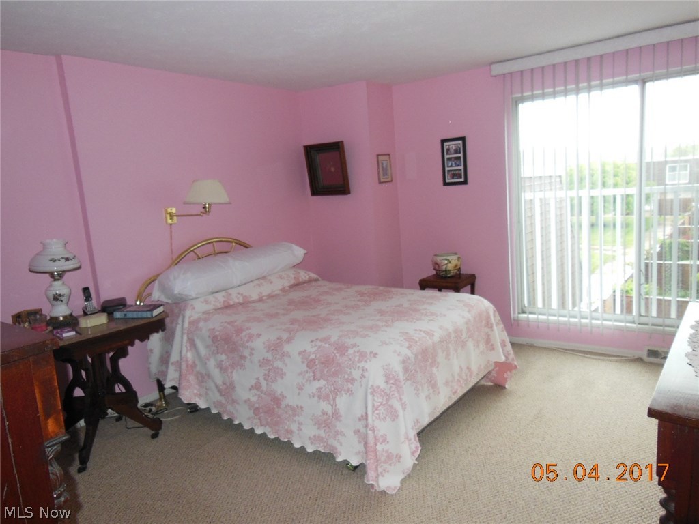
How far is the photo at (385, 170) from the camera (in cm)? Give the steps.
Edge pixels: (383, 153), (385, 183)
Real span ≈ 28.4 cm
Span in the image = √((385 - 383)² + (183 - 153)²) = 30 px
Focal length ≈ 500 px
Distance from the camera = focal length · real span / span in the image = 500 · 28.4 / 30 = 473.3 cm
